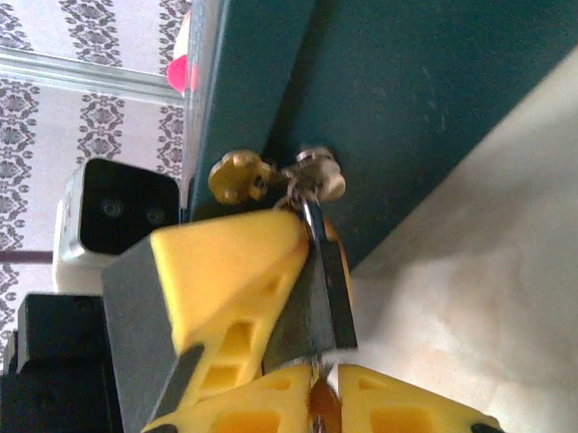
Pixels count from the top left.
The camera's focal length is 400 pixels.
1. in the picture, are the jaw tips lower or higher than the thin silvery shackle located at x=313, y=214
Lower
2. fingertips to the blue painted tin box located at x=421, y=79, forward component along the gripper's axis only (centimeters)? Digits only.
2.4
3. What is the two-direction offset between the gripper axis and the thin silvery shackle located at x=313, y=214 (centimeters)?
0.2 left / 3.3 up
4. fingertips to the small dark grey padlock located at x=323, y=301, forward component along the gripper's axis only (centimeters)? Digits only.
0.6
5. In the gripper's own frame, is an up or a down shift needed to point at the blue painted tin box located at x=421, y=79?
up
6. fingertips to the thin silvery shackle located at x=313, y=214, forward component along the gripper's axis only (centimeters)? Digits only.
2.4
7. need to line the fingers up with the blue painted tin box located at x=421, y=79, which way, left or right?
right
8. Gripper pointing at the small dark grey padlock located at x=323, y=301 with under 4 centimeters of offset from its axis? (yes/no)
Yes
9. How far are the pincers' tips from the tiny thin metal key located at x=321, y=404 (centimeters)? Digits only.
0.6
